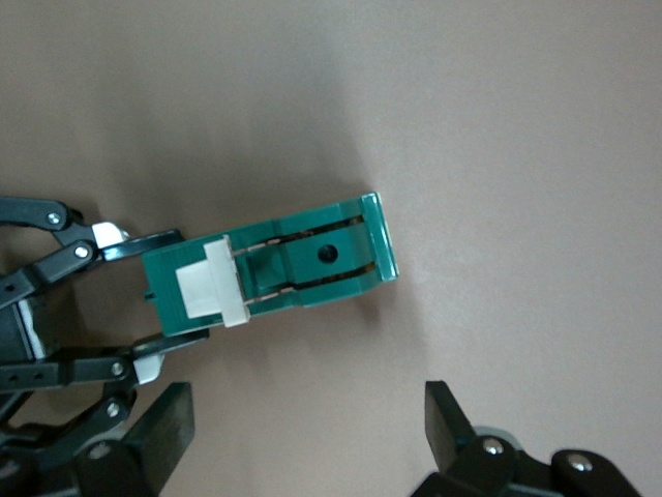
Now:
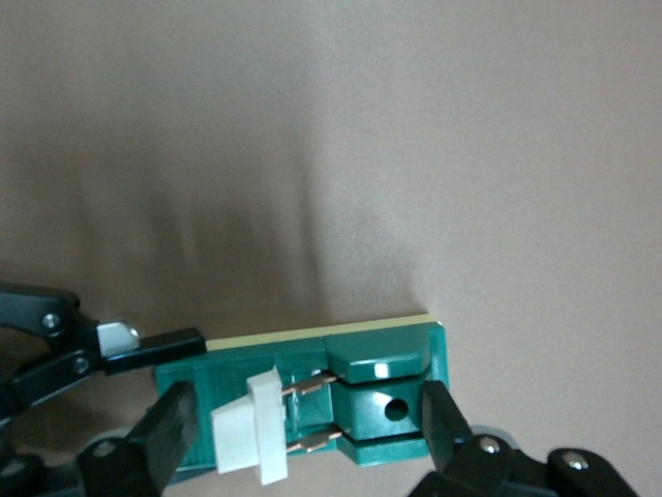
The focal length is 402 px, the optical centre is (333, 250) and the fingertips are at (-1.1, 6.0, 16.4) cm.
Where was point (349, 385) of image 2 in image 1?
[288, 241]
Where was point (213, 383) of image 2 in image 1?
[186, 259]
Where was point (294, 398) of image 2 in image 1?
[250, 262]
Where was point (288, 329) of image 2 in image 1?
[253, 222]
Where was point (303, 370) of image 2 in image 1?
[256, 240]
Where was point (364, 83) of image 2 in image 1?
out of view
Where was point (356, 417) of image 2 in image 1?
[295, 264]
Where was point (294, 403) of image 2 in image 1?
[251, 267]
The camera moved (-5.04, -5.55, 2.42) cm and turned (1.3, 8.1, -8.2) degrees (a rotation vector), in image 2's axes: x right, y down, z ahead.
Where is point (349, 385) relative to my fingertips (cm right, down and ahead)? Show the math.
Match in image 1: (288, 241)
Lens distortion: small
With the camera's turn undone = (288, 241) rotated by (-1.3, -8.1, 8.2) degrees = (231, 239)
Shift in y = 239 − 385 = -146 px
Pixels from centre = 239 − 250 = -11 px
Depth = (focal length × move down − pixels from centre × move ahead) / shift = (402 × (-5.55) − (-11) × 2.42) / (-146) = (-2231.1 − (-26.62)) / (-146) = -2204.48 / (-146) = 15.1 cm
Right of the camera = (x − centre x) × depth / focal length = (349 − 333) × 15.1 / 402 = 0.6 cm
Down from the camera = (y − centre y) × depth / focal length = (385 − 250) × 15.1 / 402 = 5.1 cm
From the fingertips = (right, down, depth) − fingertips = (0.6, 5.1, 15.1) − (-1.1, 6.0, 16.4) = (1.7, -0.9, -1.3) cm
If I closed now, would that point be between the fingertips? yes
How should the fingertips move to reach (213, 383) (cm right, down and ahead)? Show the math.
Match in image 1: (186, 259)
Lens distortion: small
With the camera's turn undone = (186, 259) rotated by (-1.3, -8.1, 8.2) degrees = (117, 242)
Shift in y = 242 − 383 = -141 px
Pixels from centre = 242 − 250 = -8 px
Depth = (focal length × move down − pixels from centre × move ahead) / shift = (402 × (-5.55) − (-8) × 2.42) / (-141) = (-2231.1 − (-19.36)) / (-141) = -2211.74 / (-141) = 15.7 cm
Right of the camera = (x − centre x) × depth / focal length = (213 − 333) × 15.7 / 402 = -4.7 cm
Down from the camera = (y − centre y) × depth / focal length = (383 − 250) × 15.7 / 402 = 5.2 cm
From the fingertips = (right, down, depth) − fingertips = (-4.7, 5.2, 15.7) − (-1.1, 6.0, 16.4) = (-3.6, -0.8, -0.7) cm
If I closed now, would that point be between the fingertips? maybe
